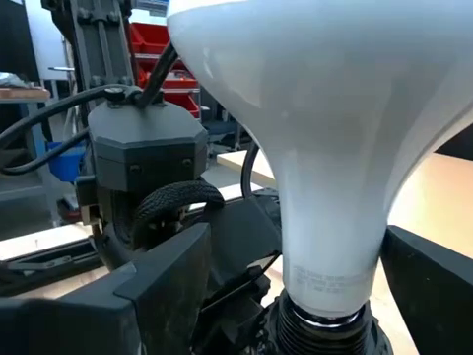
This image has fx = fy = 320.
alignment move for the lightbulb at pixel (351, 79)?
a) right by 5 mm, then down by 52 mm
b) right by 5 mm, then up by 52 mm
b
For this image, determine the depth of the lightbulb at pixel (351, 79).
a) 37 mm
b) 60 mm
b
